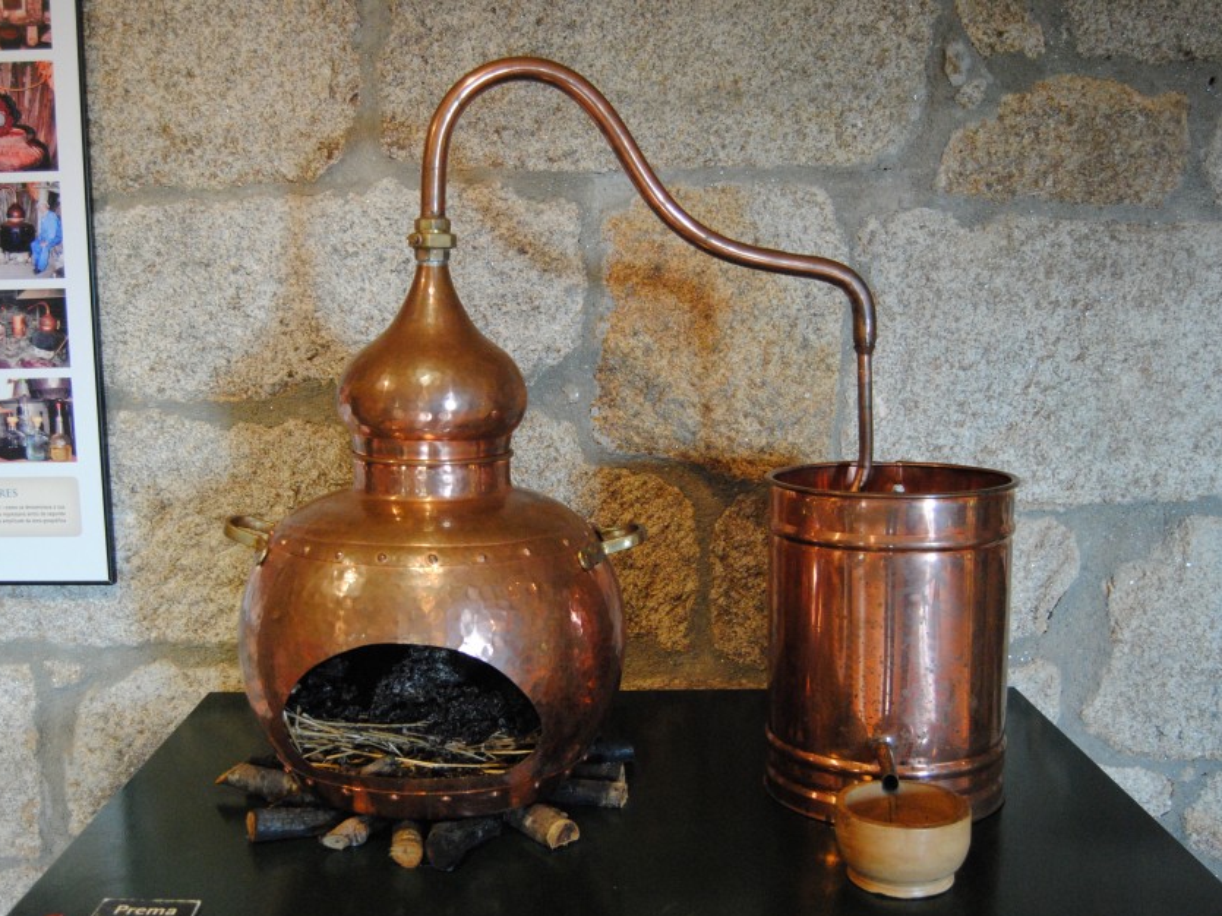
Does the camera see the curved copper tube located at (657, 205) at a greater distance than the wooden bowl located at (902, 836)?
Yes.
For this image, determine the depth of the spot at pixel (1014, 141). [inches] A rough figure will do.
Around 83 inches.
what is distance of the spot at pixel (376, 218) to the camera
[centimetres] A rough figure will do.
Around 212 centimetres.
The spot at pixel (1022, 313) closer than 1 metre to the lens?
No.
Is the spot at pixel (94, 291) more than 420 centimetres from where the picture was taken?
No.
